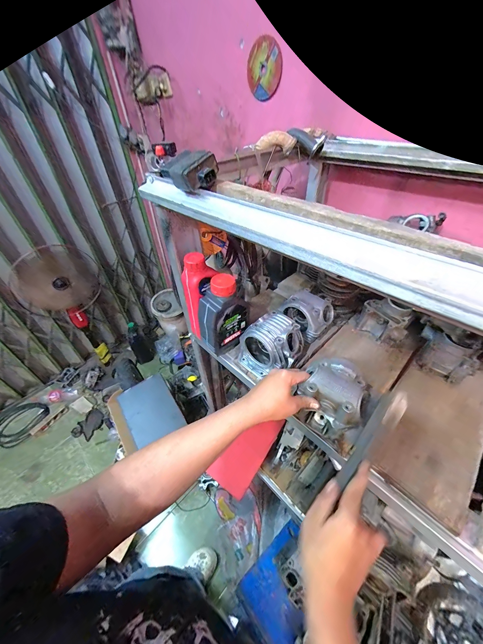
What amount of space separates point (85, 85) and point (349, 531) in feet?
5.54

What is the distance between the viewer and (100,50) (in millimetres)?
1076

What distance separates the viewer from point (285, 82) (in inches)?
28.60

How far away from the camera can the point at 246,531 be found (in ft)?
3.20

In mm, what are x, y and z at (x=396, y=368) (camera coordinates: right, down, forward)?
(369, 110, 581)

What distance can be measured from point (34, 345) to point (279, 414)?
190.4 centimetres

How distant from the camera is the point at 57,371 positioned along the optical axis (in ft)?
6.36

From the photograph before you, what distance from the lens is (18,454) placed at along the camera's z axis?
4.873 feet

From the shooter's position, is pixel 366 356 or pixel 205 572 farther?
pixel 205 572

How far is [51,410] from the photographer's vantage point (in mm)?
1608

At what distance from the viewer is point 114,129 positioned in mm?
1365

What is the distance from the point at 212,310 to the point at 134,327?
1.63 metres

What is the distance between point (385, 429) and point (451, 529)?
15.4 centimetres

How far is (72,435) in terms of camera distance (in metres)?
1.54

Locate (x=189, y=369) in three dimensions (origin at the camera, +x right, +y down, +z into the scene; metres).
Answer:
(-0.356, 0.325, 1.676)

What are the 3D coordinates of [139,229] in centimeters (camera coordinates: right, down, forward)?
(-69.3, -63.4, 165.7)

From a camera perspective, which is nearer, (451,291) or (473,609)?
(451,291)

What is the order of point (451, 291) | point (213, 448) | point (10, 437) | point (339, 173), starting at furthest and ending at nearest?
point (10, 437) → point (339, 173) → point (213, 448) → point (451, 291)

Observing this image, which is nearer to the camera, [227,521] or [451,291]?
[451,291]

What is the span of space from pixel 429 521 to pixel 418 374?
0.29 m

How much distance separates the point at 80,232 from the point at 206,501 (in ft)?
5.34

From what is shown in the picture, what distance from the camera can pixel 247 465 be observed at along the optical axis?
0.94 m

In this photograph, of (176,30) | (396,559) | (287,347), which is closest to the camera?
(287,347)
